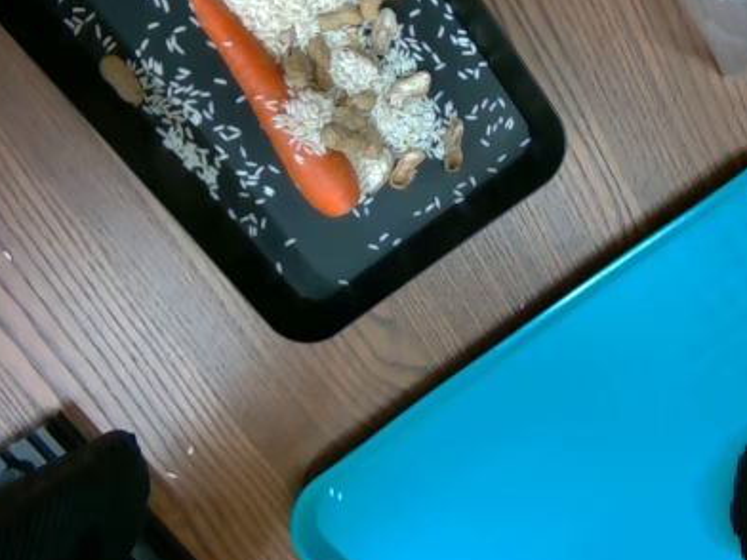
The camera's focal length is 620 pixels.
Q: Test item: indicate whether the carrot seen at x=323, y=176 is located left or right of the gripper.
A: Left.
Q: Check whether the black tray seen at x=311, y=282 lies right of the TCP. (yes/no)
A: No.
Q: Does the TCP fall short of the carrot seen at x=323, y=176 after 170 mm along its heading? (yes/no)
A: Yes.
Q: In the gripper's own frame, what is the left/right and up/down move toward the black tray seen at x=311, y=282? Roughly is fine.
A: Left by 3 in / down by 4 in.
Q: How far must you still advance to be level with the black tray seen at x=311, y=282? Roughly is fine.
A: 10 in.
